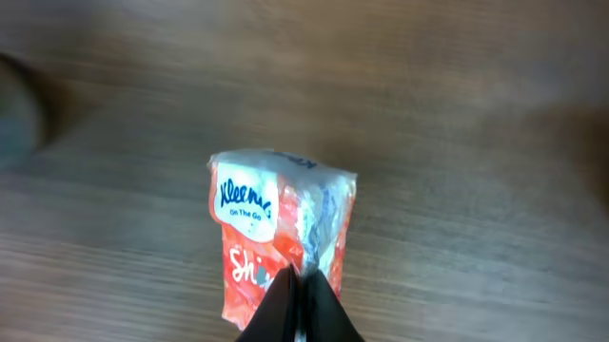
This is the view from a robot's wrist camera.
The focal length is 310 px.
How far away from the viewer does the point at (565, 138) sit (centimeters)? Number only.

15.9

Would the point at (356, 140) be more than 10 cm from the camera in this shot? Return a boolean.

True

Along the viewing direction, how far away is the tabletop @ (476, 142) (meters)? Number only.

0.164

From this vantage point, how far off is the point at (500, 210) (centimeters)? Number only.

17.6

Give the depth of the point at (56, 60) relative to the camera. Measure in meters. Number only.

0.165

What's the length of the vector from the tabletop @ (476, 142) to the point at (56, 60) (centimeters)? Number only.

23.0

